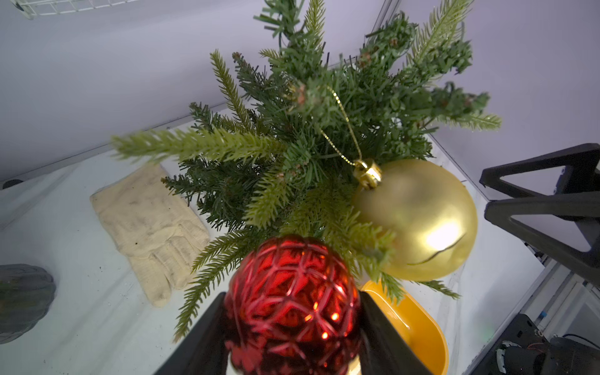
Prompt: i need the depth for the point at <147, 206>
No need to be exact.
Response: About 42 cm.

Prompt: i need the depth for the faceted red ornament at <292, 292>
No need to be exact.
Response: About 7 cm.

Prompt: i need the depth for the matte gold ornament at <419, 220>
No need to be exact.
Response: About 9 cm.

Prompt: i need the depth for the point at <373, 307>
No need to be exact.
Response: About 7 cm.

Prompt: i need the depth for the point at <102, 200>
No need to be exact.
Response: About 40 cm.

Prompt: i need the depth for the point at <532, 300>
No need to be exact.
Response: About 46 cm.

